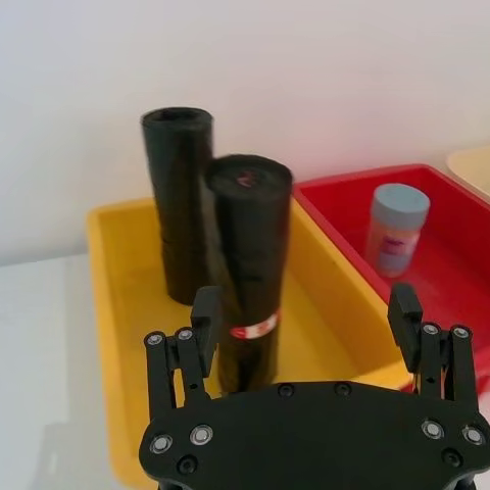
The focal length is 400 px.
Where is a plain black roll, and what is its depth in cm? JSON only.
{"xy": [177, 132], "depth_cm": 26.2}
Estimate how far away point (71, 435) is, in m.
0.262
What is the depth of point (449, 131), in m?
0.511
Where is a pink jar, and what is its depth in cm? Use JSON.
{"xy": [399, 206], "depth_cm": 36.0}
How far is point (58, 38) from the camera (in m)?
0.304
